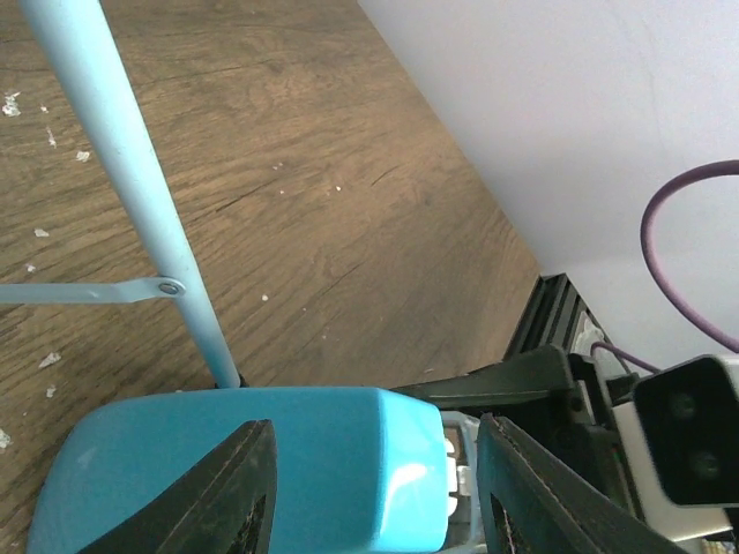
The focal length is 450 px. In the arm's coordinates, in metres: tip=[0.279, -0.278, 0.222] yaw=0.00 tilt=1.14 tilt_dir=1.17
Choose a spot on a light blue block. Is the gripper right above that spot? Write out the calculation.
Light blue block: pixel (360, 450)
Spot straight below the gripper: (298, 466)
Offset right in the image ≈ 0.009 m
Offset up in the image ≈ 0.003 m
Image right, in the arm's axes = (cos(yaw), sin(yaw)) = (cos(0.00), sin(0.00)) = (1.000, 0.000)
Image up, in the arm's axes = (-sin(yaw), cos(yaw)) = (0.000, 1.000)
Move = offset right × image right + offset up × image up = 0.009 × (1.000, 0.000) + 0.003 × (0.000, 1.000) = (0.009, 0.003) m
Goal = tip + move = (0.279, -0.278) + (0.009, 0.003) = (0.288, -0.275) m
Length of the move = √(0.009² + 0.003²) = 0.009 m
Lined up (within 0.02 m)? 0.009 < 0.02, so yes
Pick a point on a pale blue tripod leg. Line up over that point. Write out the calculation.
Pale blue tripod leg: pixel (71, 28)
Spot straight below the gripper: (298, 466)
Offset right in the image ≈ -0.078 m
Offset up in the image ≈ 0.064 m
Image right, in the arm's axes = (cos(yaw), sin(yaw)) = (cos(0.00), sin(0.00)) = (1.000, 0.000)
Image up, in the arm's axes = (-sin(yaw), cos(yaw)) = (0.000, 1.000)
Move = offset right × image right + offset up × image up = -0.078 × (1.000, 0.000) + 0.064 × (0.000, 1.000) = (-0.078, 0.064) m
Goal = tip + move = (0.279, -0.278) + (-0.078, 0.064) = (0.201, -0.214) m
Length of the move = √((-0.078)² + 0.064²) = 0.101 m
Lined up already (within 0.02 m)? 0.101 ≥ 0.02, so no
